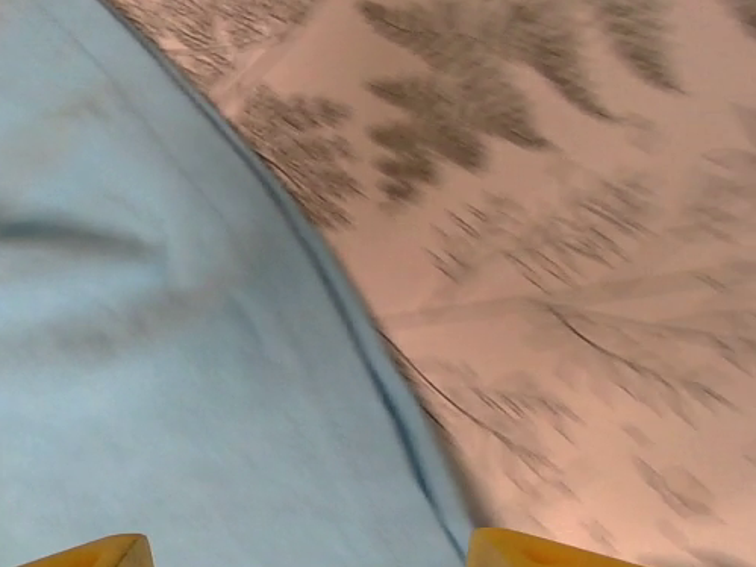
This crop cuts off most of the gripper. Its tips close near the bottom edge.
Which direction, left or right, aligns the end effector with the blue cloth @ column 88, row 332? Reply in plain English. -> Left, as far as I can tell.
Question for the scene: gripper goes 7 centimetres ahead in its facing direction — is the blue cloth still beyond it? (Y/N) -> Y
